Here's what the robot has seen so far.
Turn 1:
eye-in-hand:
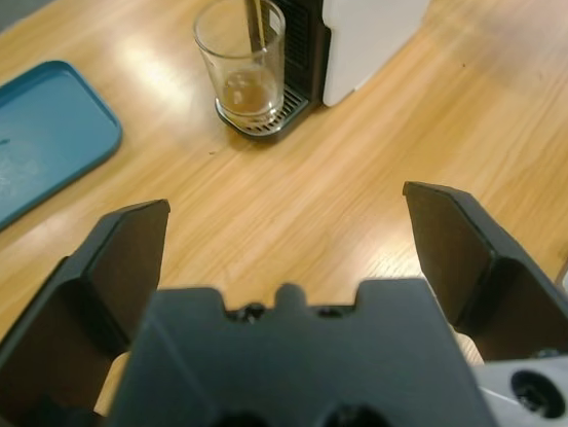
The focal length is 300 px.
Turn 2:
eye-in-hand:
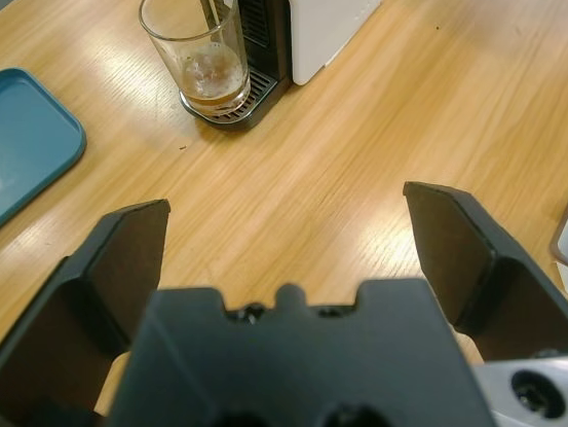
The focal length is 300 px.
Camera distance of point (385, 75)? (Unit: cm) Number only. 33.4
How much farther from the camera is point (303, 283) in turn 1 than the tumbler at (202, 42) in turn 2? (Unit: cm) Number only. 5.3
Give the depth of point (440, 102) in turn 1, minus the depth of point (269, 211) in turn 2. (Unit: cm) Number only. 6.9
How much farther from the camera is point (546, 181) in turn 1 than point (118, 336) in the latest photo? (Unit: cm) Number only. 22.6
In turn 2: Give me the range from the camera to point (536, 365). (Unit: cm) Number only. 4.8
